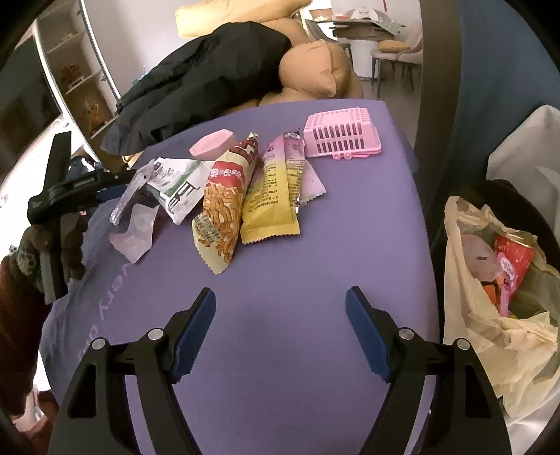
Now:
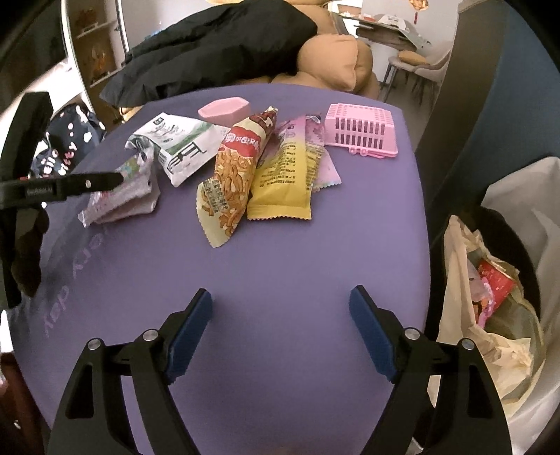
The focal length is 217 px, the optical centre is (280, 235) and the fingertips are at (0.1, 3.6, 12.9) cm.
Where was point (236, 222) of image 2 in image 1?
[231, 249]
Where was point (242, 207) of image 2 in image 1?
[234, 234]
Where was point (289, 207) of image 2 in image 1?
[277, 226]
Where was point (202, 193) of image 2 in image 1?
[196, 228]
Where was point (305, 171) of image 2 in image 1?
[286, 189]
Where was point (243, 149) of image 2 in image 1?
[227, 181]
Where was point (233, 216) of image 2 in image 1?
[228, 243]
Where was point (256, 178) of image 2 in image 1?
[244, 205]
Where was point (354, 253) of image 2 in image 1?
[346, 257]
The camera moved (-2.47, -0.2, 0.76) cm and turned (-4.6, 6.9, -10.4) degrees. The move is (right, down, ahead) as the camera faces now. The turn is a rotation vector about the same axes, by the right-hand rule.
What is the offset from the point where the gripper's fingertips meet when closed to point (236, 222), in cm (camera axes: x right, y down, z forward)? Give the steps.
Same point in image 1: (231, 249)
Lens distortion: small
Corrected for the turn = (231, 249) rotated by (4.6, -6.9, 10.4) degrees = (203, 220)
Parallax in x = 203 − 236 = -33 px
Pixels from centre = 203 − 280 = -77 px
Depth = (focal length × move right − pixels from centre × move ahead) / parallax = (217 × (-2.47) − (-77) × 0.76) / (-33) = (-535.99 − (-58.52)) / (-33) = -477.47 / (-33) = 14.5 cm
Right of the camera = (x − centre x) × depth / focal length = (236 − 280) × 14.5 / 217 = -2.9 cm
Down from the camera = (y − centre y) × depth / focal length = (222 − 235) × 14.5 / 217 = -0.9 cm
Offset = (right, down, depth) − fingertips = (-2.9, -0.9, 14.5) − (0.1, 3.6, 12.9) = (-3.0, -4.5, 1.6) cm
Is that point where the fingertips would close? no
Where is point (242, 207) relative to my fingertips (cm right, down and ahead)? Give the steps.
Same point in image 1: (234, 234)
Lens distortion: small
Corrected for the turn = (234, 234) rotated by (4.6, -6.9, 10.4) degrees = (208, 205)
Parallax in x = 208 − 242 = -34 px
Pixels from centre = 208 − 280 = -72 px
Depth = (focal length × move right − pixels from centre × move ahead) / parallax = (217 × (-2.47) − (-72) × 0.76) / (-34) = (-535.99 − (-54.72)) / (-34) = -481.27 / (-34) = 14.2 cm
Right of the camera = (x − centre x) × depth / focal length = (242 − 280) × 14.2 / 217 = -2.5 cm
Down from the camera = (y − centre y) × depth / focal length = (207 − 235) × 14.2 / 217 = -1.8 cm
Offset = (right, down, depth) − fingertips = (-2.5, -1.8, 14.2) − (0.1, 3.6, 12.9) = (-2.6, -5.4, 1.3) cm
Is that point where the fingertips would close? no
